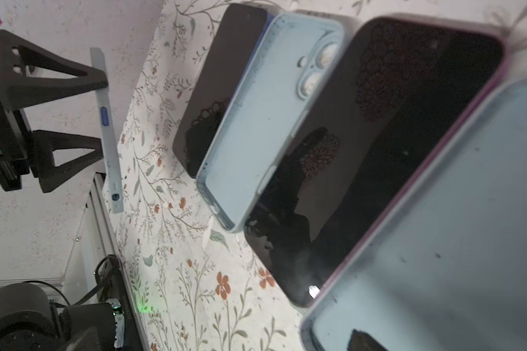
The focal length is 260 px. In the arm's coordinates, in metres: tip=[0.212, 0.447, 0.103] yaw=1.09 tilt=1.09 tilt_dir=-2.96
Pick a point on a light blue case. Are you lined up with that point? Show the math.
Light blue case: at (479, 255)
Where the gripper would land if it went straight down: (329, 327)
Gap right in the image: about 0.067 m
Gap up in the image: about 0.030 m
Image right, in the arm's axes = (cos(yaw), sin(yaw)) = (cos(1.09), sin(1.09)) = (0.462, 0.887)
Image up, in the arm's axes = (-sin(yaw), cos(yaw)) = (-0.887, 0.462)
Move = gap right * image right + gap up * image up = 0.067 * (0.462, 0.887) + 0.030 * (-0.887, 0.462) = (0.004, 0.073) m
Goal = tip + move = (0.212, 0.447) + (0.004, 0.073) = (0.216, 0.520) m
Distance to move = sqrt(0.004^2 + 0.073^2) = 0.073 m
Lined up (within 0.02 m)? 0.073 >= 0.02, so no
